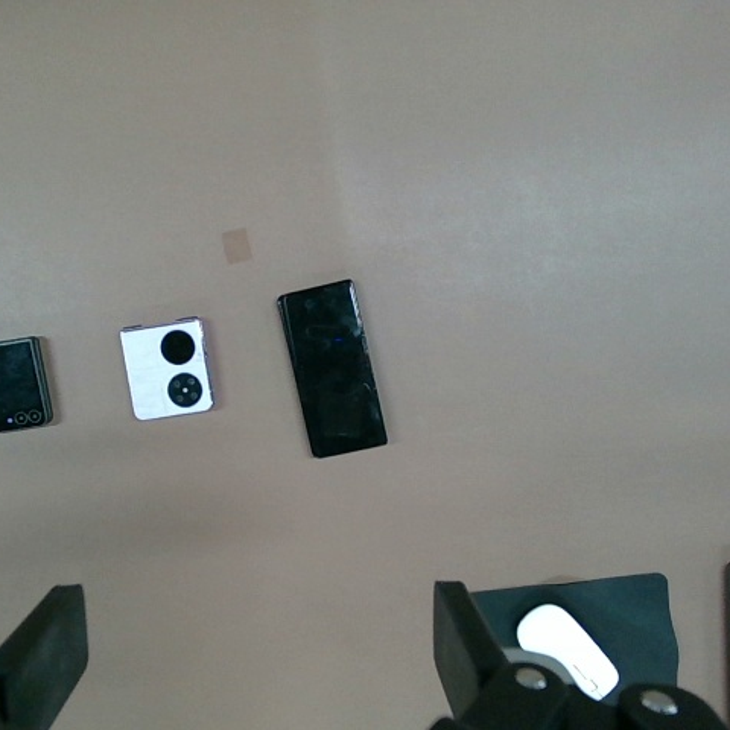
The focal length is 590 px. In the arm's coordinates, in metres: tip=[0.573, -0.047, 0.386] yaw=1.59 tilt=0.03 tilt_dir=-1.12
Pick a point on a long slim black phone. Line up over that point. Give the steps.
Long slim black phone: pixel (332, 368)
Going straight down, the gripper lands at: (298, 397)
Error right in the image ≈ 0.031 m
Error up in the image ≈ 0.026 m
Image right, in the arm's axes = (cos(yaw), sin(yaw)) = (cos(1.59), sin(1.59)) = (-0.019, 1.000)
Image up, in the arm's axes = (-sin(yaw), cos(yaw)) = (-1.000, -0.019)
Move = error right × image right + error up × image up = 0.031 × (-0.019, 1.000) + 0.026 × (-1.000, -0.019) = (-0.027, 0.031) m
New position = tip + move = (0.573, -0.047) + (-0.027, 0.031) = (0.546, -0.016) m
Distance to move = √((-0.027)² + 0.031²) = 0.041 m
Lined up before moving (within 0.02 m)? 0.041 ≥ 0.02, so no
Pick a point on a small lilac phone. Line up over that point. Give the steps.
Small lilac phone: pixel (169, 371)
Going straight down, the gripper lands at: (298, 397)
Error right in the image ≈ -0.117 m
Error up in the image ≈ 0.027 m
Image right, in the arm's axes = (cos(yaw), sin(yaw)) = (cos(1.59), sin(1.59)) = (-0.019, 1.000)
Image up, in the arm's axes = (-sin(yaw), cos(yaw)) = (-1.000, -0.019)
Move = error right × image right + error up × image up = -0.117 × (-0.019, 1.000) + 0.027 × (-1.000, -0.019) = (-0.025, -0.118) m
New position = tip + move = (0.573, -0.047) + (-0.025, -0.118) = (0.548, -0.165) m
Distance to move = √((-0.025)² + (-0.118)²) = 0.121 m
Lined up before moving (within 0.02 m)? 0.121 ≥ 0.02, so no
